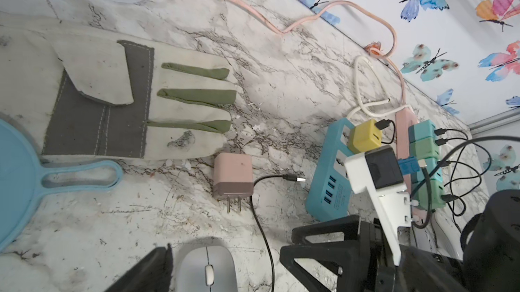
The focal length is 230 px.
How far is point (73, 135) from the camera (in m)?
0.212
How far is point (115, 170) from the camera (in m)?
0.225
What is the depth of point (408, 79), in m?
0.697
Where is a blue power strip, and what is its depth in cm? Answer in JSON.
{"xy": [327, 199], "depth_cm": 31.5}
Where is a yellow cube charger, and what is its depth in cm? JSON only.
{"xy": [365, 140], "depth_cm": 34.5}
